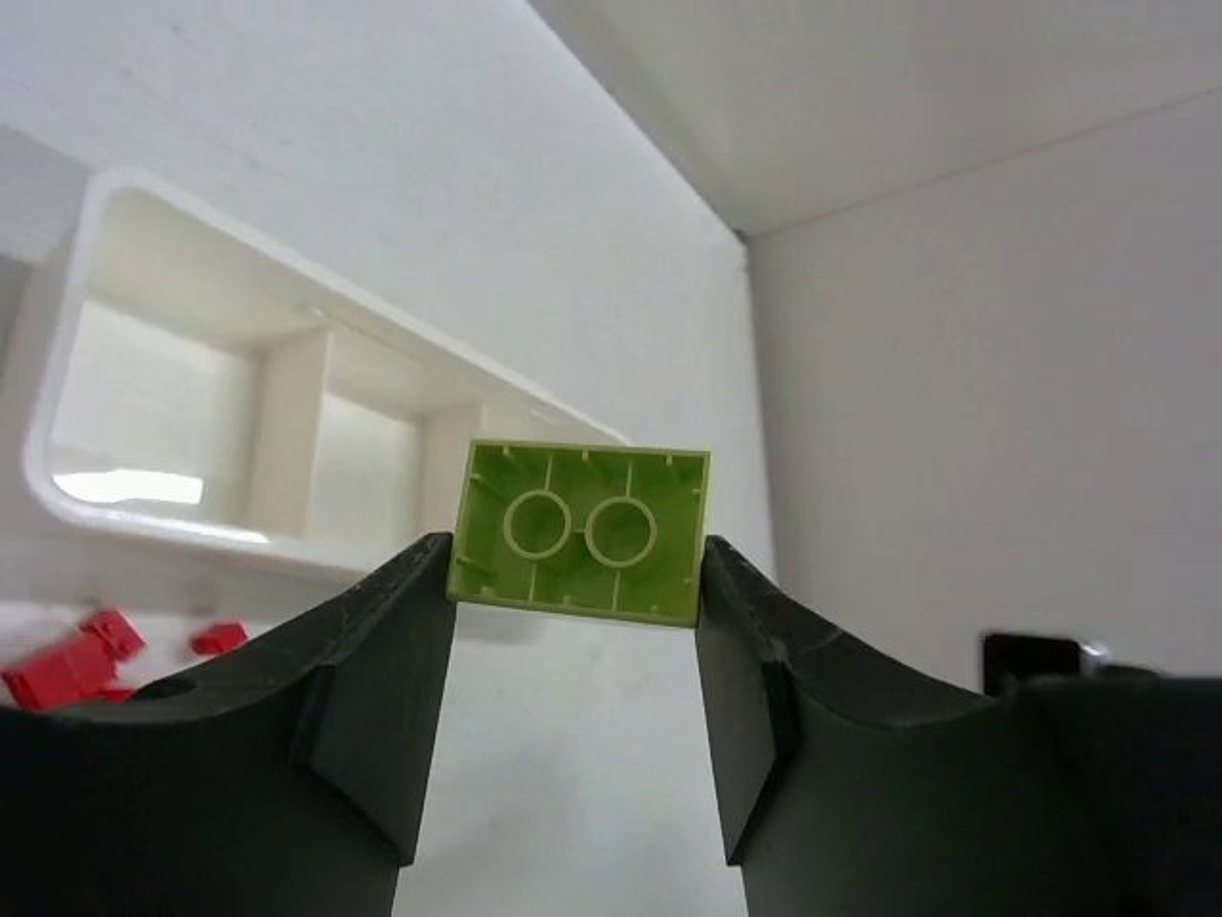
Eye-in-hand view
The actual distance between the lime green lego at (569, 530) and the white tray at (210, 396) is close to 8 inches.
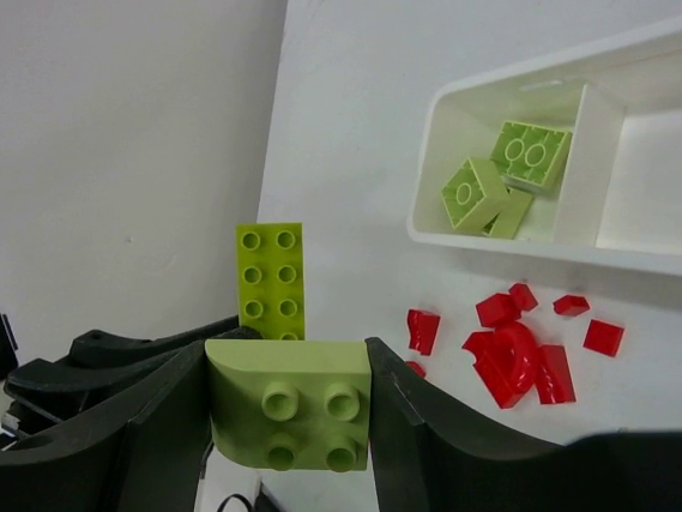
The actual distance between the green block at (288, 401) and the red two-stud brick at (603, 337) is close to 8 inches.
